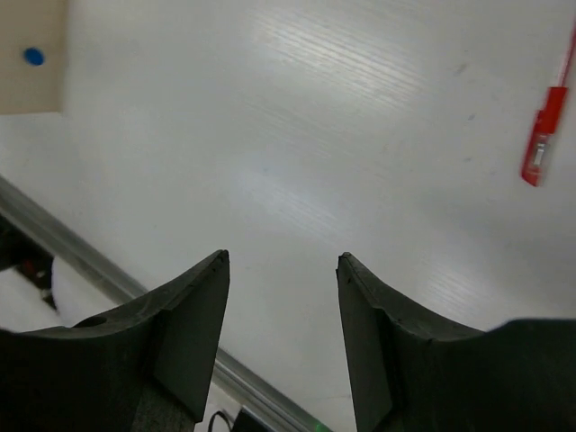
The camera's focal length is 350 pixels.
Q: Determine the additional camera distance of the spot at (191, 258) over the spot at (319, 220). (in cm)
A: The spot at (191, 258) sits deeper in the scene than the spot at (319, 220), by 10.4 cm.
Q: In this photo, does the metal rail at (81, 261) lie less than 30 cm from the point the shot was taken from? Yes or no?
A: No
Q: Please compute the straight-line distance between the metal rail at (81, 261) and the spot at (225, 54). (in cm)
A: The metal rail at (81, 261) and the spot at (225, 54) sit about 43.9 cm from each other.
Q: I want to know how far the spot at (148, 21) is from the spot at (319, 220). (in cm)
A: The estimated distance from the spot at (319, 220) to the spot at (148, 21) is 27.6 cm.
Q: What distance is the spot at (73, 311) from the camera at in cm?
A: The camera sees the spot at (73, 311) at a depth of 62.4 cm.
